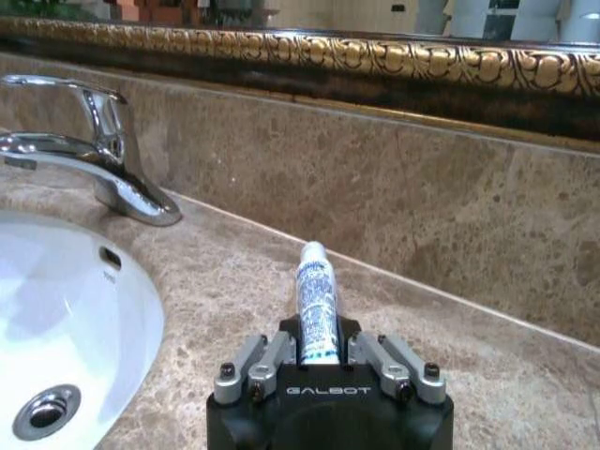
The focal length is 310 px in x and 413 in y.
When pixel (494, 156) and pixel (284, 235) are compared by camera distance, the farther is pixel (284, 235).
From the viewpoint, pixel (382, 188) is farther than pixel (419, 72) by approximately 48mm.
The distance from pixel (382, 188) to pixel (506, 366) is 160mm.
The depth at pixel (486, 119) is 267mm.
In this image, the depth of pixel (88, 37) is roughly 470mm.
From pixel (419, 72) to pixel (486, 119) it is 66mm.
